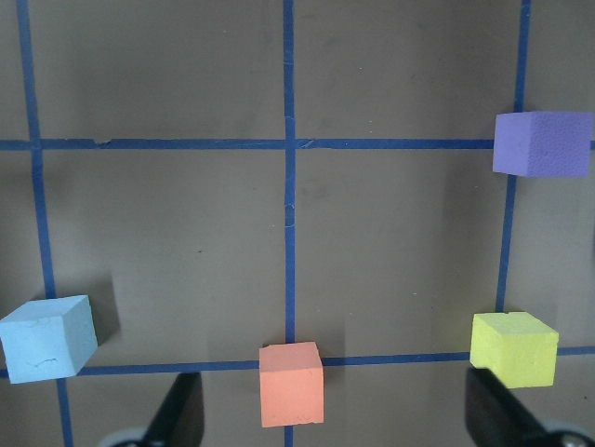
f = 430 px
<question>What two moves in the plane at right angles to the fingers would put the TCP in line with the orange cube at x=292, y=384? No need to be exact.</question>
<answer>2 centimetres left, 12 centimetres down</answer>
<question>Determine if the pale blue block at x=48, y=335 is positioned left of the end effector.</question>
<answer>yes</answer>
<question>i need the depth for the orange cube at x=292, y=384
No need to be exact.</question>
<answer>42 centimetres</answer>
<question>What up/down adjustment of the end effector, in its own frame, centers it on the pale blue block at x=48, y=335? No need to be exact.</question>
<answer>6 centimetres down</answer>
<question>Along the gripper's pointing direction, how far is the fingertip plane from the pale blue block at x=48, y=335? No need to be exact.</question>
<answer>22 centimetres</answer>
